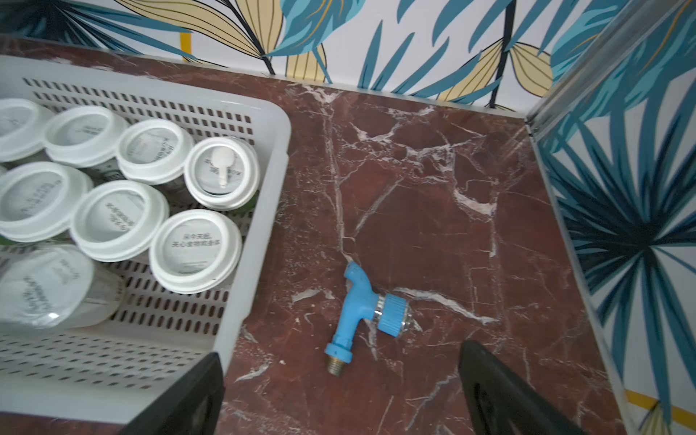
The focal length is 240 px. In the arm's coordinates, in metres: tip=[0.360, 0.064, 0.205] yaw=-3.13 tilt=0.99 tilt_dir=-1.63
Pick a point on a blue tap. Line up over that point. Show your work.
Blue tap: at (362, 312)
Going straight down, the gripper lands at: (324, 361)
Offset right in the image ≈ 0.038 m
Offset up in the image ≈ 0.043 m
Image right, in the arm's axes = (cos(yaw), sin(yaw)) = (cos(-3.13), sin(-3.13)) = (-1.000, -0.012)
Image up, in the arm's axes = (-sin(yaw), cos(yaw)) = (0.012, -1.000)
Move = offset right * image right + offset up * image up = 0.038 * (-1.000, -0.012) + 0.043 * (0.012, -1.000) = (-0.037, -0.043) m
New position = tip + move = (0.360, 0.064) + (-0.037, -0.043) = (0.323, 0.021) m
Length of the move = sqrt((-0.037)^2 + (-0.043)^2) = 0.057 m
Lined up before the move (within 0.02 m)? 0.057 >= 0.02, so no
